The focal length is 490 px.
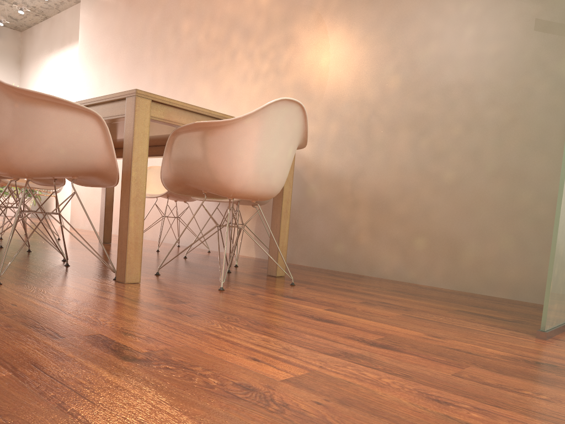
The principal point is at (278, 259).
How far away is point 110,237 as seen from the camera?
4146 millimetres

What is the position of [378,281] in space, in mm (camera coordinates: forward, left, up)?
(2994, -610, -135)

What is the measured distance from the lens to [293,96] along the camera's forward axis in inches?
145

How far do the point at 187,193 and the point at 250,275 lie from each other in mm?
575

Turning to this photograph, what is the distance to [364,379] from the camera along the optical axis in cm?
105

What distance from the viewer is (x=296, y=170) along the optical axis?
3681mm

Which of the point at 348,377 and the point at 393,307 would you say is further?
the point at 393,307

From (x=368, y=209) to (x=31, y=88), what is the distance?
804 centimetres

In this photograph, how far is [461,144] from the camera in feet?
9.29

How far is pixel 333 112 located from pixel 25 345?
2.82 m

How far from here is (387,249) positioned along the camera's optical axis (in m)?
3.16

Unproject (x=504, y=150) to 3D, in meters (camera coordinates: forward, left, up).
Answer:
(2.67, -1.24, 0.60)

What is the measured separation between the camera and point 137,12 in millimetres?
5149

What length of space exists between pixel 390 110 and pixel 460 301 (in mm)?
1382

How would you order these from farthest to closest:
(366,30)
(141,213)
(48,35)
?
1. (48,35)
2. (366,30)
3. (141,213)

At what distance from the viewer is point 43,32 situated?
8.45 metres

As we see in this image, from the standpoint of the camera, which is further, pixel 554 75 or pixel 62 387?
pixel 554 75

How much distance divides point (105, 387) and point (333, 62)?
311 centimetres

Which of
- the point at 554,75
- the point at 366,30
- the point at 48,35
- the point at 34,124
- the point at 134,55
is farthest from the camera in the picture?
the point at 48,35

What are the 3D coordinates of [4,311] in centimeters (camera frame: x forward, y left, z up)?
(139, 79, -15)

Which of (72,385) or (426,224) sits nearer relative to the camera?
(72,385)

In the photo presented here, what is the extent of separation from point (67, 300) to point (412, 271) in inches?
82.6

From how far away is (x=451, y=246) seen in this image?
2.88m
